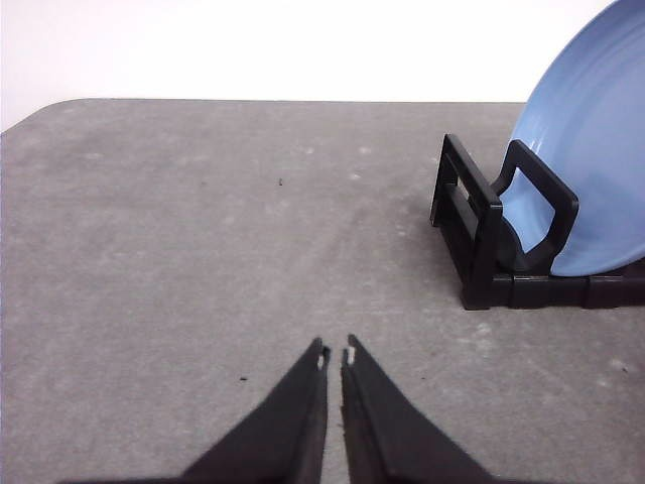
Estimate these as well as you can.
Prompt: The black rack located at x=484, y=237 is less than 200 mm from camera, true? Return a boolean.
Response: False

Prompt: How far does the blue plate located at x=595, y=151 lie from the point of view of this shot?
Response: About 351 mm

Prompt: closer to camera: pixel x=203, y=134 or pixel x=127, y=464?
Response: Pixel x=127, y=464

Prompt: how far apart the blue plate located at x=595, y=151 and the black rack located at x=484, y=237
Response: About 143 mm

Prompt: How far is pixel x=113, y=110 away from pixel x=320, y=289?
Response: About 498 mm

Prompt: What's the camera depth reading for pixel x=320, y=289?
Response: About 324 mm

